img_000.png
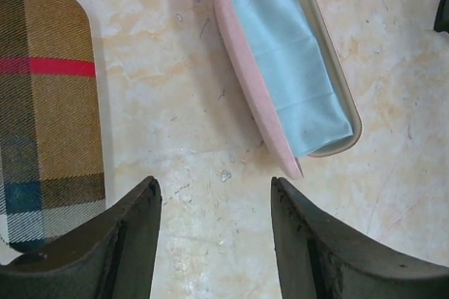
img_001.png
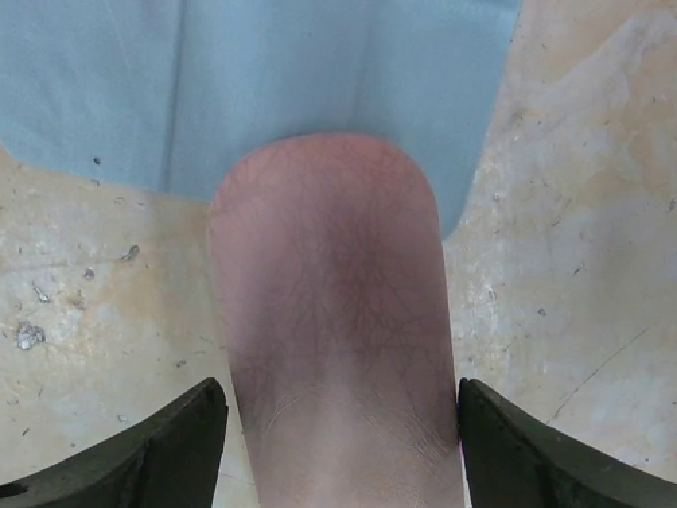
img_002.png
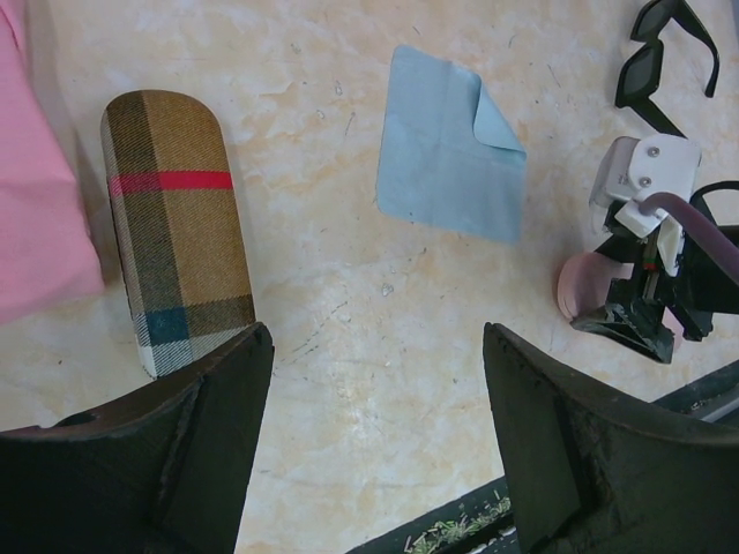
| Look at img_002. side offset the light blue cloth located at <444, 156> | 5.2 cm right |
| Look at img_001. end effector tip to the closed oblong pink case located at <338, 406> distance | 1.1 cm |
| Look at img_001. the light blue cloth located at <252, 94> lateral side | left |
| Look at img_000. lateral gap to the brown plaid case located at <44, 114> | 9.6 cm left |
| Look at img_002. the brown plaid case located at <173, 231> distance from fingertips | 13.4 cm |
